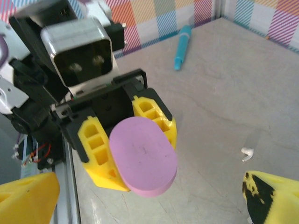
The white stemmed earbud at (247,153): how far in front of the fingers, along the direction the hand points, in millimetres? 231 mm.
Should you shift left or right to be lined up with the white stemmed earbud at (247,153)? Hmm, right.
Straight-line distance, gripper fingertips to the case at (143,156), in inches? 1.2 in from the fingertips.
